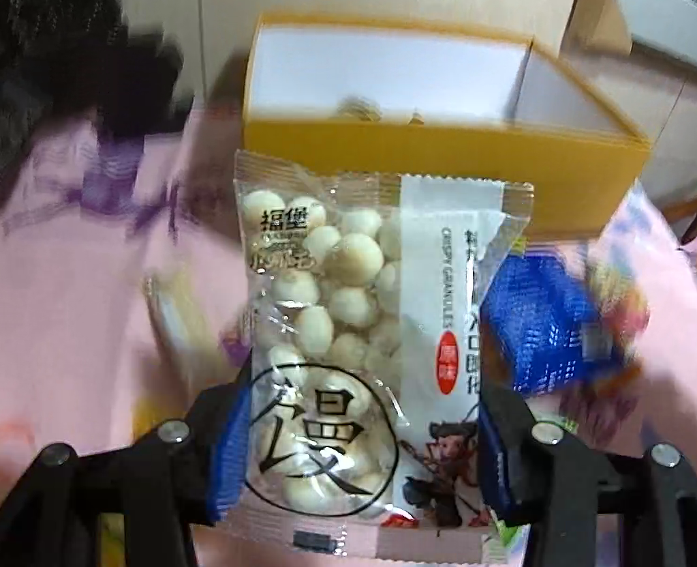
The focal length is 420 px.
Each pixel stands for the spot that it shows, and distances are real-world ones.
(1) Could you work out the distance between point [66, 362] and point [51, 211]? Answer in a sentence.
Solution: The straight-line distance between point [66, 362] and point [51, 211] is 16.8 cm.
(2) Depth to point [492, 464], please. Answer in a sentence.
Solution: The photo places point [492, 464] at a depth of 7.6 cm.
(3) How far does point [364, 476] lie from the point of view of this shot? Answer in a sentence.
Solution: The photo places point [364, 476] at a depth of 8.9 cm.
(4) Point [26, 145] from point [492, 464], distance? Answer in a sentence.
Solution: The distance from point [26, 145] to point [492, 464] is 43.0 cm.
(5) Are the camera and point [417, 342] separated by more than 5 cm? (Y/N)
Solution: Y
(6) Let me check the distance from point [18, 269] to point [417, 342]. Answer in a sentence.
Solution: The distance of point [18, 269] from point [417, 342] is about 34.5 cm.
